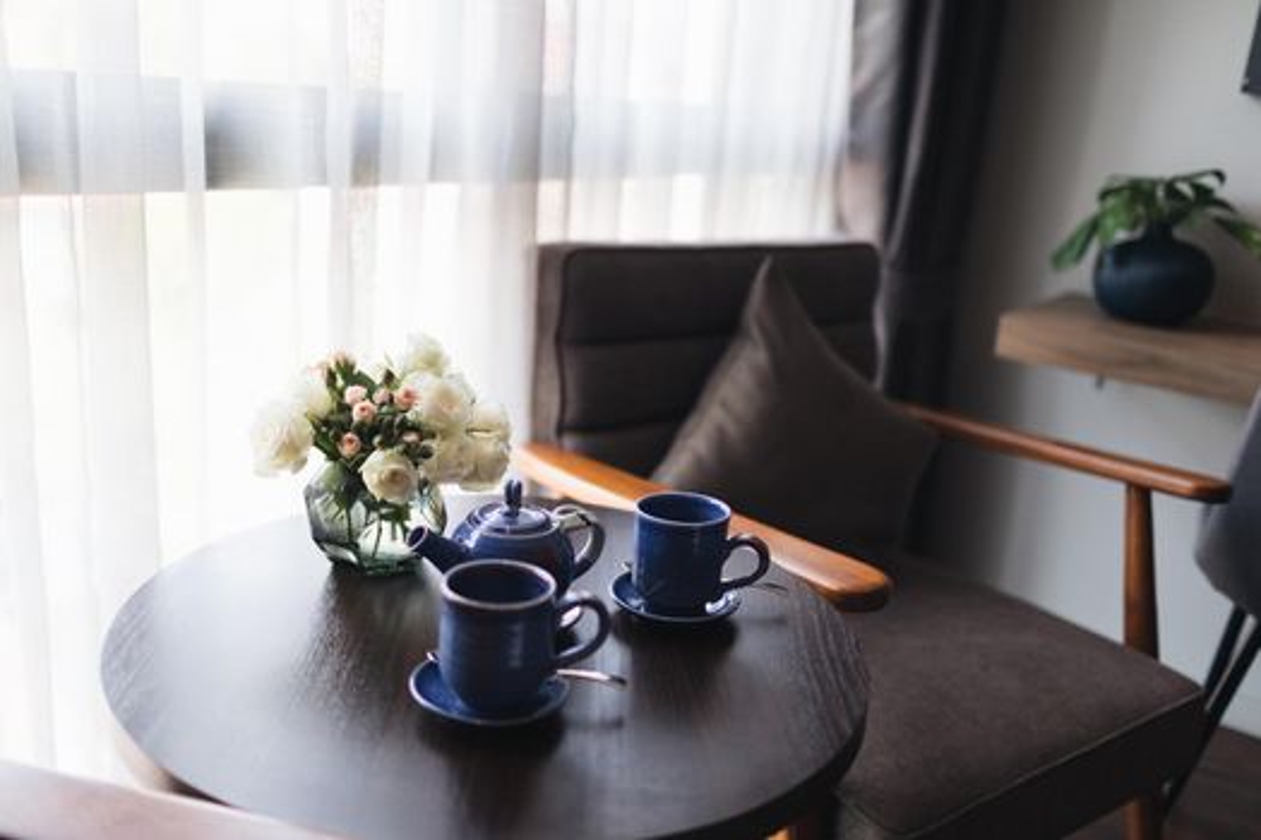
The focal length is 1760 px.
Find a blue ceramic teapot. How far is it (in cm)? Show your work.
Location: (517, 538)
Opposite edges: (409, 536), (604, 538)
Apparent size = √((604 - 409)² + (538 - 536)²) = 195 px
True size ≈ 16.0 cm
Depth = focal length · true size / apparent size = 1760 · 16.0 / 195 = 144.4 cm
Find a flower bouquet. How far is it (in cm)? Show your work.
Location: (383, 450)
Opposite edges: (260, 474), (505, 414)
Apparent size = √((505 - 260)² + (474 - 414)²) = 252 px
True size ≈ 21.4 cm
Depth = focal length · true size / apparent size = 1760 · 21.4 / 252 = 149.5 cm
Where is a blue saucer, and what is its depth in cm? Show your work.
Location: (462, 714)
Opposite edges: (411, 692), (563, 704)
Apparent size = √((563 - 411)² + (704 - 692)²) = 152 px
True size ≈ 11.7 cm
Depth = focal length · true size / apparent size = 1760 · 11.7 / 152 = 135.5 cm
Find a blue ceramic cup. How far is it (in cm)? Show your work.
Location: (505, 632)
Opposite edges: (443, 670), (587, 594)
Apparent size = √((587 - 443)² + (670 - 594)²) = 163 px
True size ≈ 12.1 cm
Depth = focal length · true size / apparent size = 1760 · 12.1 / 163 = 130.7 cm
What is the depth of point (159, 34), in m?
1.658
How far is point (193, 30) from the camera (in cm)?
166.0
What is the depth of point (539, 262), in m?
2.064
